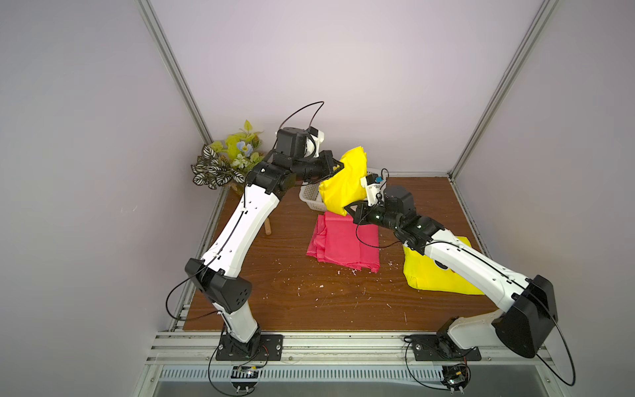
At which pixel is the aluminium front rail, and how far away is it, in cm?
(302, 358), 73.6 cm
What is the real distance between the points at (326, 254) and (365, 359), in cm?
34.8
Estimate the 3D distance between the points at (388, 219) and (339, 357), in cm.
46.7
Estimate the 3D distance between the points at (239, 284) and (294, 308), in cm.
37.5
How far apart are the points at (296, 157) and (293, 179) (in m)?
0.055
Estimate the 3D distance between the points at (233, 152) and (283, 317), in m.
0.665
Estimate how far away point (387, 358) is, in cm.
73.8
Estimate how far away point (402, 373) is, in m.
0.711
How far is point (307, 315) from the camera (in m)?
0.809
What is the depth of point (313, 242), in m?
0.957
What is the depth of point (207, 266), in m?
0.439
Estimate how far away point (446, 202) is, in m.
1.127
